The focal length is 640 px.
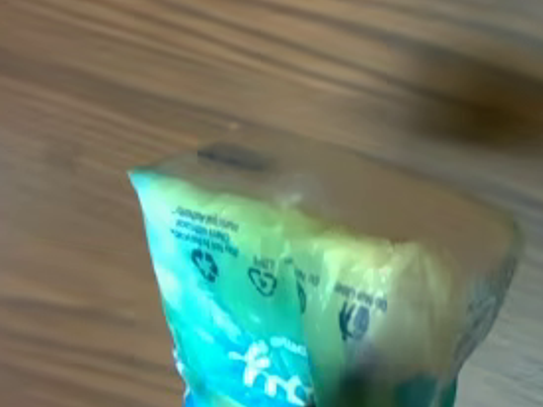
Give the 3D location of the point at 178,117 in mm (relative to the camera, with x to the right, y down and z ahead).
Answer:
(-28, -27, 209)

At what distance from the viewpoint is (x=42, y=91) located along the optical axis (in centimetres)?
23.4

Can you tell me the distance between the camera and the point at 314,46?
0.177 meters

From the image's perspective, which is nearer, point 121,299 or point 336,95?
point 336,95

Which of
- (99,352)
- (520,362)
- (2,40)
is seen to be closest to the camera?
(520,362)

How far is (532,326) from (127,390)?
0.168 metres

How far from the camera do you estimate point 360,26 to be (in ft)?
0.553

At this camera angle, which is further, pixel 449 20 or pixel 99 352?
pixel 99 352

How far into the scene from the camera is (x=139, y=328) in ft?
0.831

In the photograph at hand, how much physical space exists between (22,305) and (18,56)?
0.346ft

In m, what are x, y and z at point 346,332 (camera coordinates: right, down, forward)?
(0.009, 0.016, 0.078)

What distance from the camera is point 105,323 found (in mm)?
262

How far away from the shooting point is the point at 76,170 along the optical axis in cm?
23.9

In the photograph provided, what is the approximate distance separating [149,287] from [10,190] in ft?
0.217

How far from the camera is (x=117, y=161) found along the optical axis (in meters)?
0.228

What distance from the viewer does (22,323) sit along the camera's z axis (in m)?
0.287

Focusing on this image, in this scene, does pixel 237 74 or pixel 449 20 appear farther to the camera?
pixel 237 74

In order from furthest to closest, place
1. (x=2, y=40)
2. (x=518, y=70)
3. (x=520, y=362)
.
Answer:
1. (x=2, y=40)
2. (x=520, y=362)
3. (x=518, y=70)

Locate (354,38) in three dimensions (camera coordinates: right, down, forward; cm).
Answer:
(2.3, -4.4, 17.0)

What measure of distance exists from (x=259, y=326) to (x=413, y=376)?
0.087 ft

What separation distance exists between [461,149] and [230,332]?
9.3cm

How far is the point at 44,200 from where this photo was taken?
0.253m

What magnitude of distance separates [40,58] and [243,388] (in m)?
0.165
